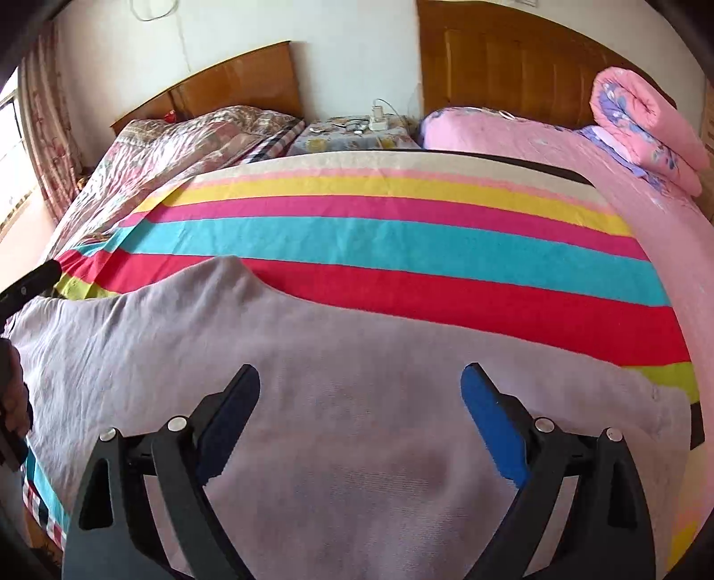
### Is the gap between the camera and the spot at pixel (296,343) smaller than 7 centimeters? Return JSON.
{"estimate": false}

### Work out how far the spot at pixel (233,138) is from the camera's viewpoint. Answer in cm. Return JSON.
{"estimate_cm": 99.5}

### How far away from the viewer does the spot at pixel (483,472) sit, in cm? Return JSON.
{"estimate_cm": 10.6}

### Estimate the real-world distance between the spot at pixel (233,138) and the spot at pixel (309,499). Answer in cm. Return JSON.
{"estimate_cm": 130.5}

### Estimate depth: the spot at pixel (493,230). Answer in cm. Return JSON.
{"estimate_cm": 22.8}

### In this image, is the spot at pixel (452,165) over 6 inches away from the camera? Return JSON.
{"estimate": true}

